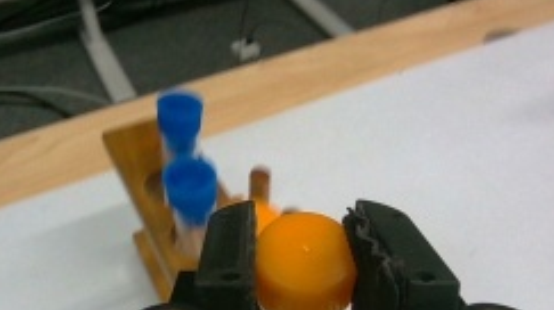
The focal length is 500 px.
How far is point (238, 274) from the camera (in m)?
0.078
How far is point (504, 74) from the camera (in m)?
0.403
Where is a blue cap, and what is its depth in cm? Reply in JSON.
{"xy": [188, 174], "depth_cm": 15.3}
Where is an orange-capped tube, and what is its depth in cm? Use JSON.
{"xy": [302, 260], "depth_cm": 9.4}
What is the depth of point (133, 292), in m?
0.270
